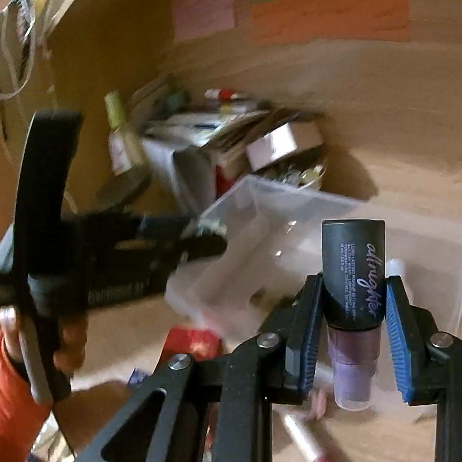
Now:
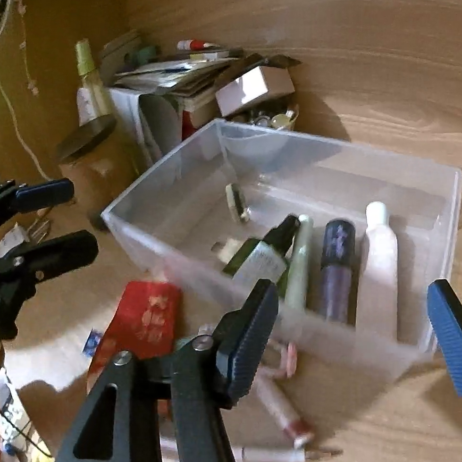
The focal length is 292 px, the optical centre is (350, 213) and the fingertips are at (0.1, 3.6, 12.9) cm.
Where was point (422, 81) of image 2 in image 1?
[444, 133]
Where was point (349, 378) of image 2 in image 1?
[371, 419]
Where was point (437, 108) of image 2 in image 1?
[459, 158]
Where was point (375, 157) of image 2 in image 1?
[396, 216]
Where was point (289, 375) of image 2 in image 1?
[319, 417]
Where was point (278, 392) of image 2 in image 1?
[308, 432]
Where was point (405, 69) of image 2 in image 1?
[427, 121]
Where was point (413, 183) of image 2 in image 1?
[432, 241]
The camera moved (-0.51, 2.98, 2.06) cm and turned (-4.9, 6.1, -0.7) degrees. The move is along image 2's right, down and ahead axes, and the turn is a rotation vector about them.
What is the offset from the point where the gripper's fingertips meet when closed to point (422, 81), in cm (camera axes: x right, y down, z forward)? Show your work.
In image 1: (444, 133)
Lens distortion: too large to triangulate
Depth by eye ≈ 30.1 cm
Right of the camera ≈ 8.2 cm
Down from the camera ≈ -15.1 cm
From the fingertips = (right, down, depth) − fingertips = (8.2, -15.1, 30.1) − (0.1, 3.6, 12.9) = (8.1, -18.7, 17.2) cm
Between the fingers? no
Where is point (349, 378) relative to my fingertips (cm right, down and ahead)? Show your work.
In image 1: (371, 419)
Lens distortion: too large to triangulate
Depth by eye ≈ 17.6 cm
Right of the camera ≈ -0.1 cm
Down from the camera ≈ 11.2 cm
From the fingertips = (right, down, depth) − fingertips = (-0.1, 11.2, 17.6) − (0.1, 3.6, 12.9) = (-0.2, 7.6, 4.7) cm
Between the fingers? no
